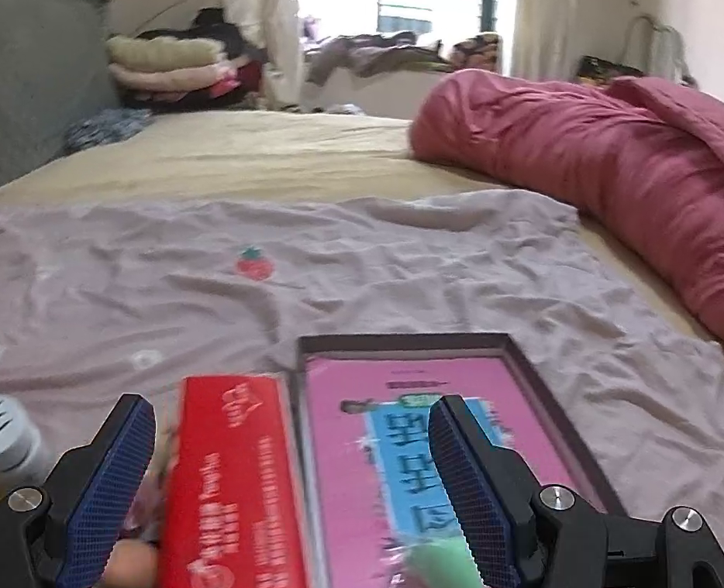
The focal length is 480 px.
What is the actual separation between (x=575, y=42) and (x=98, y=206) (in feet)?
11.137

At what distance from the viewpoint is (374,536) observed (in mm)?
303

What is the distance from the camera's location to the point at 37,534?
0.197 feet

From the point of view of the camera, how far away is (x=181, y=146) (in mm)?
1275

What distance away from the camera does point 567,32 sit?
9.226ft

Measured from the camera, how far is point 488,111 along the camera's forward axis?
1132mm

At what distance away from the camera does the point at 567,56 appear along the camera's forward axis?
292.2 cm

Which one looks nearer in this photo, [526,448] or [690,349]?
[526,448]

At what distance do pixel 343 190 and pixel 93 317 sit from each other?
60.4cm

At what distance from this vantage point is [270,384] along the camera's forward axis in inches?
12.48

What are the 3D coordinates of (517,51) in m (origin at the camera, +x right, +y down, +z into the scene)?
(1.085, -1.583, 2.783)

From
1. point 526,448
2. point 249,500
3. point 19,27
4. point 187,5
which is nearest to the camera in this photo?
point 249,500

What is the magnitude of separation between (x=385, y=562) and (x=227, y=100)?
2026 mm

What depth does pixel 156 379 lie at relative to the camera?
0.428 metres

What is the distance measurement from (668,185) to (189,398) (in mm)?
789

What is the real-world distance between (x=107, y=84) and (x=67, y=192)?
107.3cm

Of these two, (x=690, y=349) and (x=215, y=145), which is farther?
(x=215, y=145)

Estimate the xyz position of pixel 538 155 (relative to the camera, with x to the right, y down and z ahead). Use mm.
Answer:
(413, -311, 1018)

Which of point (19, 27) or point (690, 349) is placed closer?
point (690, 349)

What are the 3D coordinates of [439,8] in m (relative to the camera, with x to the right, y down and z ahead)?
(0.707, -2.294, 3.372)

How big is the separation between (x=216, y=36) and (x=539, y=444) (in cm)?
270.2

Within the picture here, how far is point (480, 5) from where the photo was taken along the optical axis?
3.386 m

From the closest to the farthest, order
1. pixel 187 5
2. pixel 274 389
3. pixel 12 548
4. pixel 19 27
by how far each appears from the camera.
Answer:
pixel 12 548 → pixel 274 389 → pixel 19 27 → pixel 187 5
